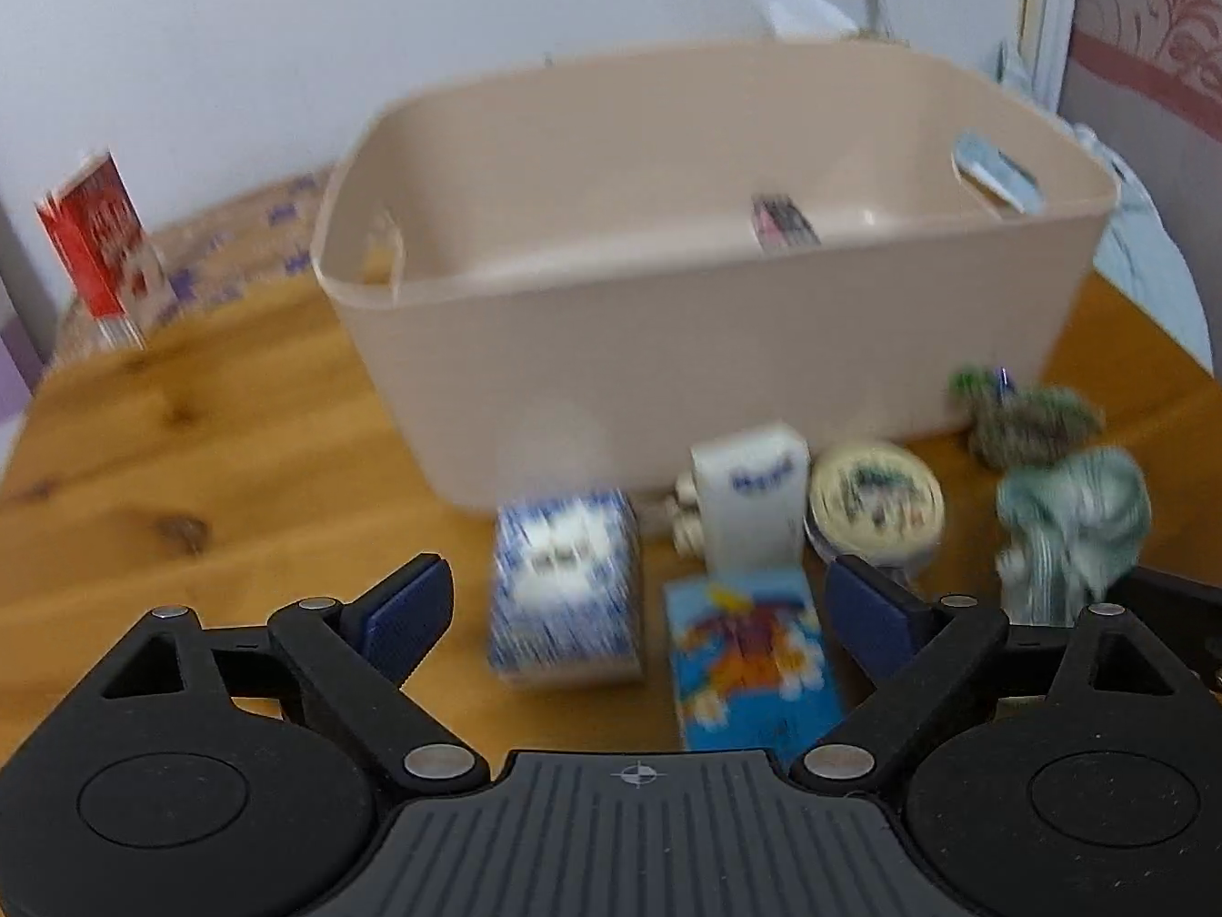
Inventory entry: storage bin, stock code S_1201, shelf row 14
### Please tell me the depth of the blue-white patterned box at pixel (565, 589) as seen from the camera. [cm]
21.7

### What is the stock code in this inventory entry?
S_1201

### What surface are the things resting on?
A wooden tabletop

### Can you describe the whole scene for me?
A large beige plastic bin stands on a wooden table, with a row of small items in front of it, including a blue and white patterned box, a blue packet with a colorful picture and a round container. A black gripper reaches in from the bottom of the view, and a red and white carton is off to the left by a pale wall.

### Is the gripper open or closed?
The gripper is open, with its two fingers spread apart.

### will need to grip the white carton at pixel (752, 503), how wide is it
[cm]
3.3

